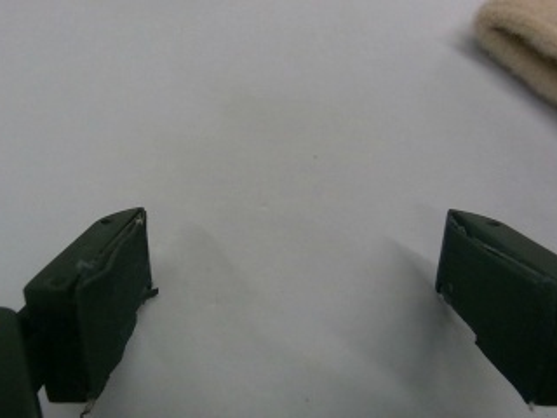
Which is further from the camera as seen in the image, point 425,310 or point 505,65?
point 505,65

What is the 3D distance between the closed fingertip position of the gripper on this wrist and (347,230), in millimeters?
17

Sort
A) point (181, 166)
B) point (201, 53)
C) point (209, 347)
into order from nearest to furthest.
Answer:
point (209, 347), point (181, 166), point (201, 53)

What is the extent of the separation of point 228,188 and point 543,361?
8.6 cm

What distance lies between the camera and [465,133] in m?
0.14

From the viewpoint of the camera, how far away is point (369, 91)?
0.471 ft

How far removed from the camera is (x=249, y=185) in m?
0.12

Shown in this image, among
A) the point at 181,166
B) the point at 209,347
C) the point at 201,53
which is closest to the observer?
the point at 209,347

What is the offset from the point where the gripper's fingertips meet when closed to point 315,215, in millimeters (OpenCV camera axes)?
(7, -5, 3)

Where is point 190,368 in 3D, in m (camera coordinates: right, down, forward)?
(-0.022, 0.039, 0.092)

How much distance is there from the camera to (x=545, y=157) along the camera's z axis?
13.4 centimetres

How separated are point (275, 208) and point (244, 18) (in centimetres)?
9.3

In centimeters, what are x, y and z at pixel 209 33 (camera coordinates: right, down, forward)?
(-2.8, -7.2, 15.4)

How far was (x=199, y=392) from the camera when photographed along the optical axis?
0.294 feet

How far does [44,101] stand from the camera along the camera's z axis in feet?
0.43

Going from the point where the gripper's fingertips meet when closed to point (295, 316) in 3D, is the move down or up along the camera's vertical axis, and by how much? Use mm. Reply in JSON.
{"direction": "down", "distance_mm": 22}

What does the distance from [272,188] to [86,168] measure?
0.06 m

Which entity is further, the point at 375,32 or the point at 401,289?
the point at 375,32

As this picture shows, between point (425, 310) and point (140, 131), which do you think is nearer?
point (425, 310)

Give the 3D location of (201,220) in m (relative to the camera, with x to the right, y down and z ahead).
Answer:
(-0.023, 0.003, 0.112)

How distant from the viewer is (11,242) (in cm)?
10.4

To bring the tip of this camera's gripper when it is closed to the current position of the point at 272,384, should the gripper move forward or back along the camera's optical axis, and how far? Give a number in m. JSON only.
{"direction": "back", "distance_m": 0.021}

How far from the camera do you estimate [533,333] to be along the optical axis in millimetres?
64

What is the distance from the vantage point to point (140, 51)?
0.15 meters

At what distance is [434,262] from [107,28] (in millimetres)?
152

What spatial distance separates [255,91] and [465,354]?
0.11 m

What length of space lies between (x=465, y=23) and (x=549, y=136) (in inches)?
2.55
